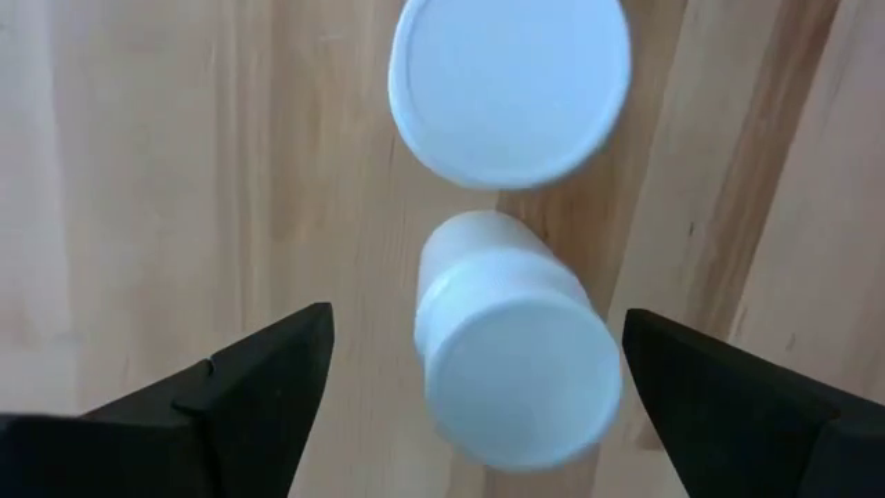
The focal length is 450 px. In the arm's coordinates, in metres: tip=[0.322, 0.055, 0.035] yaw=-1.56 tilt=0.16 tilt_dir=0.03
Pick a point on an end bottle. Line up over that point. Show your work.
End bottle: pixel (519, 374)
Going straight down, the gripper lands at: (487, 331)
Error right in the picture ≈ 0.003 m
Error up in the picture ≈ 0.004 m
Picture right, in the arm's axes = (cos(yaw), sin(yaw)) = (cos(-1.56), sin(-1.56)) = (0.011, -1.000)
Picture up, in the arm's axes = (-sin(yaw), cos(yaw)) = (1.000, 0.011)
Move = error right * picture right + error up * picture up = 0.003 * (0.011, -1.000) + 0.004 * (1.000, 0.011) = (0.004, -0.003) m
Target = tip + move = (0.322, 0.055) + (0.004, -0.003) = (0.326, 0.052) m
Length of the move = sqrt(0.004^2 + (-0.003)^2) = 0.005 m
Lined up to begin with (within 0.02 m)? 0.005 < 0.02, so yes
